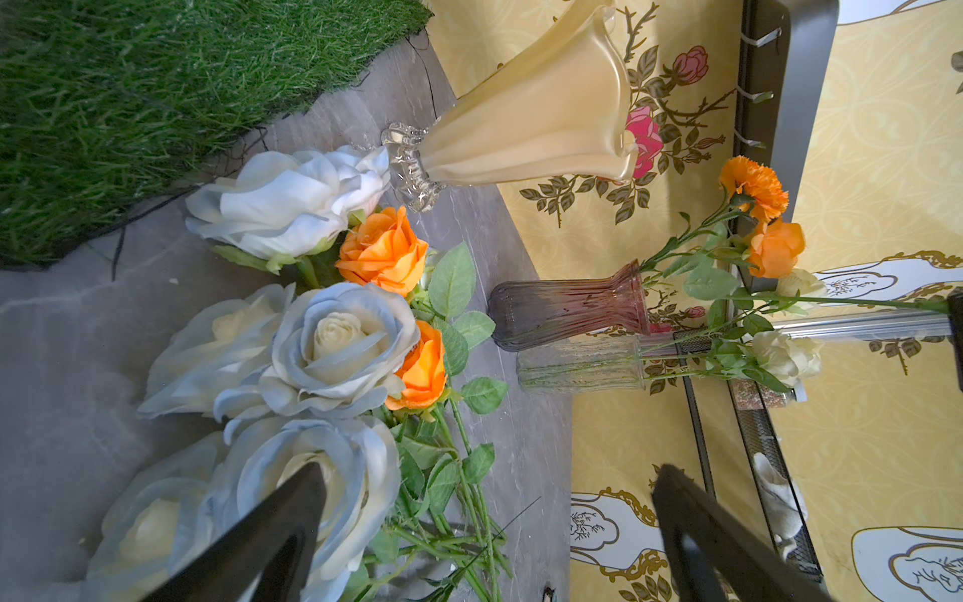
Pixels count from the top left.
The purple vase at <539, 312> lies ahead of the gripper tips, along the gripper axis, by 0.36 m.
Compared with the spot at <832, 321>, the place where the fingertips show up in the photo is lower.
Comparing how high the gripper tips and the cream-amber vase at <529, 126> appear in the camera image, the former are lower.
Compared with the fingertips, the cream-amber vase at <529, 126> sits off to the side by 0.04 m right.
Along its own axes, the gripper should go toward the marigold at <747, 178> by 0.27 m right and 0.03 m up.
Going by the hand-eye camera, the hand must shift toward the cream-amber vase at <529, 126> up.
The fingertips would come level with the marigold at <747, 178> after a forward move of 0.30 m.
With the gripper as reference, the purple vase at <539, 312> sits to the right.
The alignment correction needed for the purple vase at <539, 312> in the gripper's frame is 0.08 m right and 0.15 m down.
